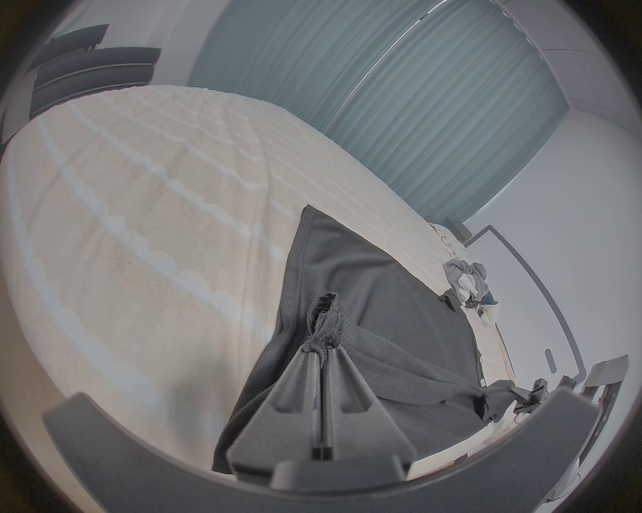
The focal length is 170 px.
Query: Looking at this photo, is the spot at pixel (433, 293) farther from the camera than the spot at pixel (223, 196)? Write 1 for yes and 0 for no.
Result: 1
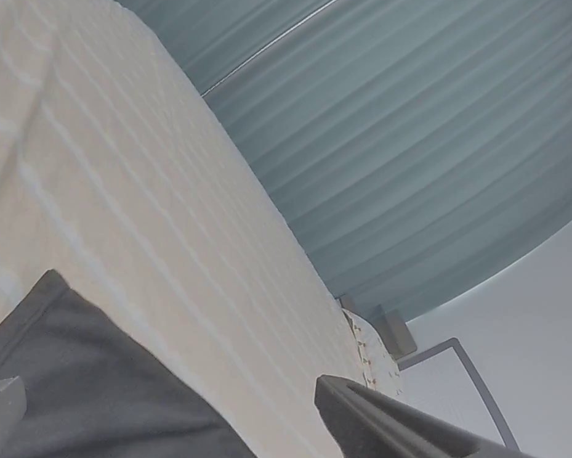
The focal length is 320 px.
Query: Looking at this photo, is the spot at pixel (440, 368) farther from the camera than the spot at pixel (269, 9)? Write 1 for yes and 0 for no.
Result: 1
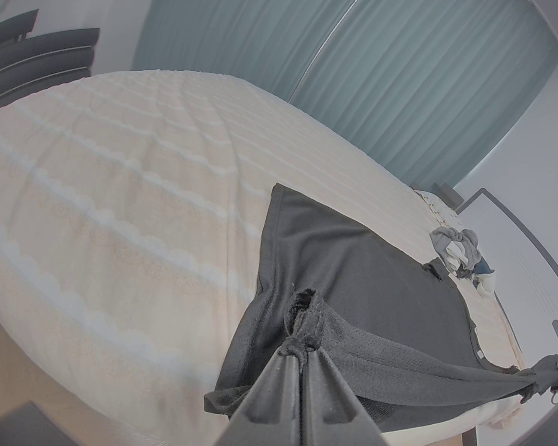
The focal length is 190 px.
Query: Looking at this photo, is the spot at pixel (226, 287) farther from the camera than the spot at pixel (460, 322)? Write 1 for yes and 0 for no.
Result: 0
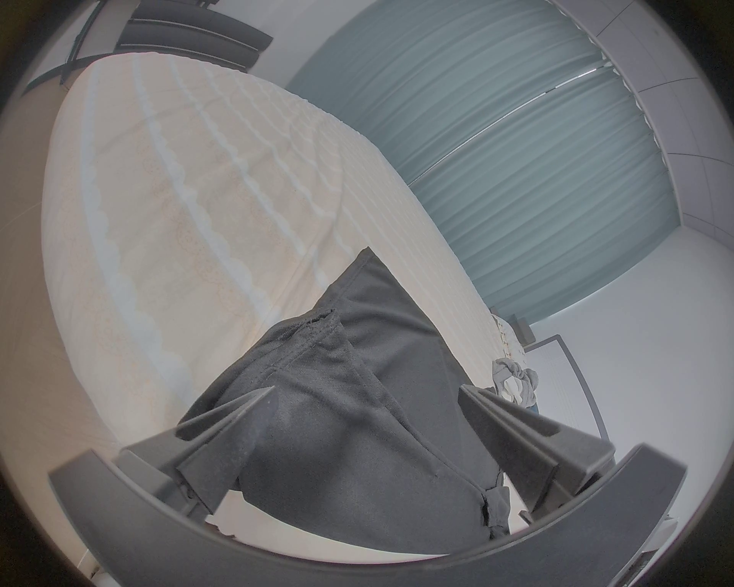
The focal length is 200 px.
Query: Looking at this photo, is the spot at pixel (449, 230) farther from the camera than the spot at pixel (306, 253)? Write 1 for yes and 0 for no.
Result: 1
